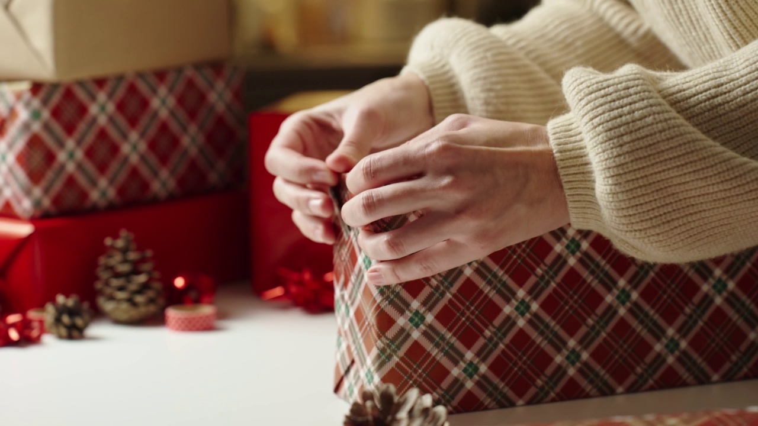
Operator: Which is closer to the camera if you compare the spot at (323, 178) and the pine cone @ (127, 282)? Answer in a sentence.
Robot: Comparing the spot at (323, 178) and the pine cone @ (127, 282), the smaller distance from the camera belongs to the spot at (323, 178).
Operator: Seen from the camera, which is farther off, the spot at (719, 290) or the washi tape roll @ (190, 317)? Answer in a sentence.
Robot: Between the spot at (719, 290) and the washi tape roll @ (190, 317), the object deeper in the scene is the washi tape roll @ (190, 317).
Operator: Range to the curled red ribbon @ (304, 290)? Round it. Answer in a sentence.
Robot: The estimated depth of the curled red ribbon @ (304, 290) from the camera is 124 cm.
